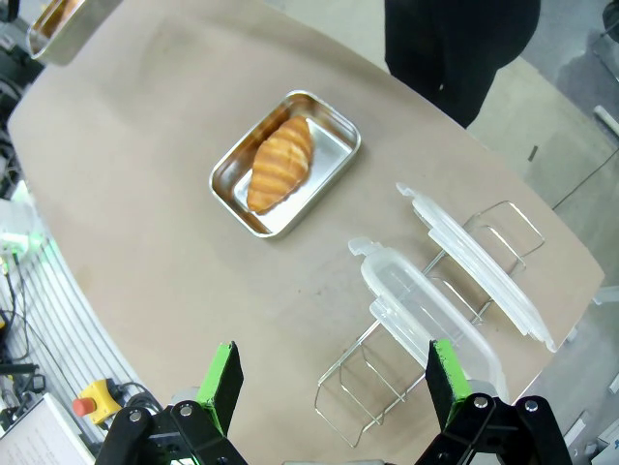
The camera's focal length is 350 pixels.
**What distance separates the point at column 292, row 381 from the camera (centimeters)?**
43.2

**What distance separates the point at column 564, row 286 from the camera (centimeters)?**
38.7

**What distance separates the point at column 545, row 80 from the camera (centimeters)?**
130.0

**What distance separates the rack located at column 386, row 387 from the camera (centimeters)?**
41.0

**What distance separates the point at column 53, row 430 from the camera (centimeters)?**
55.9

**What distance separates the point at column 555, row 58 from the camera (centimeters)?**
132.7

